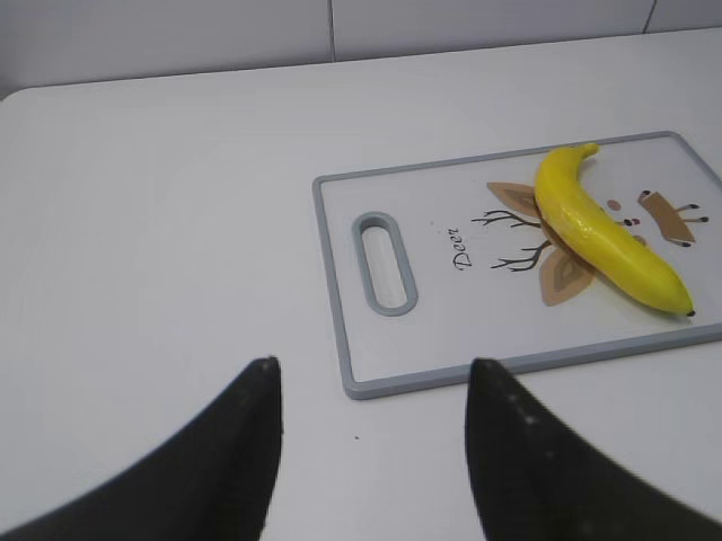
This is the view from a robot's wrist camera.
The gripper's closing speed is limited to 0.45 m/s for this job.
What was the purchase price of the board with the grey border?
The photo cannot show that.
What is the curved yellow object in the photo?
A banana
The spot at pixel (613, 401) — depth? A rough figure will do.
15 in.
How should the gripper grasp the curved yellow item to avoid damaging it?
Gently, around its middle
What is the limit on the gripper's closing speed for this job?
The gripper's closing speed is limited to 0.45 m/s.
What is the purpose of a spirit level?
A spirit level shows whether a surface is exactly horizontal or vertical.
